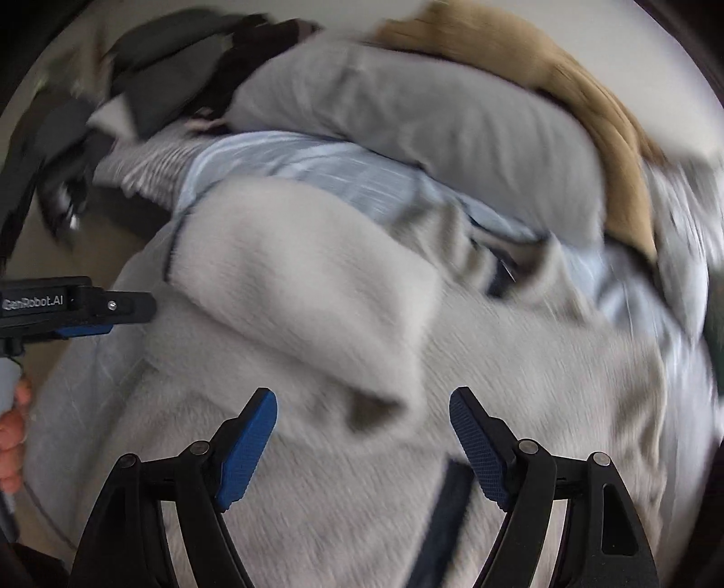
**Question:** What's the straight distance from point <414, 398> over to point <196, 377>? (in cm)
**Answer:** Approximately 16.9 cm.

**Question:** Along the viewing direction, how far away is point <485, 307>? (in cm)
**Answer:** 26.8 cm or so.

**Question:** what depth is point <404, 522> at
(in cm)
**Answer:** That's 15.2 cm.

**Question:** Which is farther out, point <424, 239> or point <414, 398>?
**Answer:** Point <424, 239> is the farther one.

